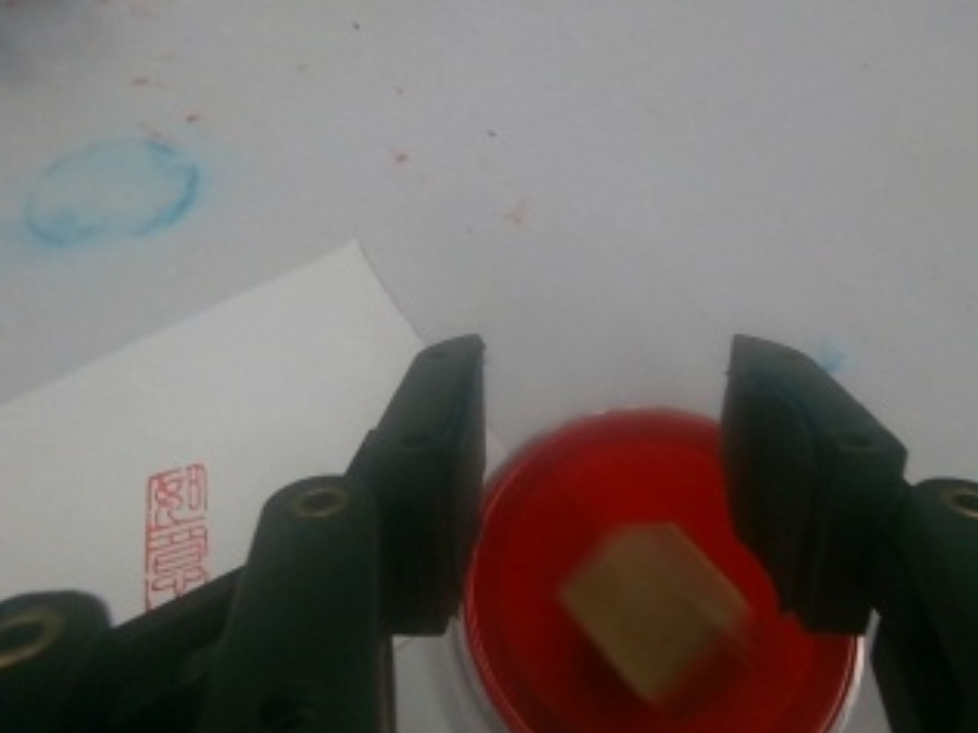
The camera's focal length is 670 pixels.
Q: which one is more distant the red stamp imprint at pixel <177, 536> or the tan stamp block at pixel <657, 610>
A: the red stamp imprint
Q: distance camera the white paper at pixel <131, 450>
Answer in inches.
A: 6.1 inches
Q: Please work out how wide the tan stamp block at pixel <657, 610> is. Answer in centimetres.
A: 2.6 centimetres
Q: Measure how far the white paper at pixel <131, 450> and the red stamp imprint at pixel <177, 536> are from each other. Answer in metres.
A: 0.027 metres
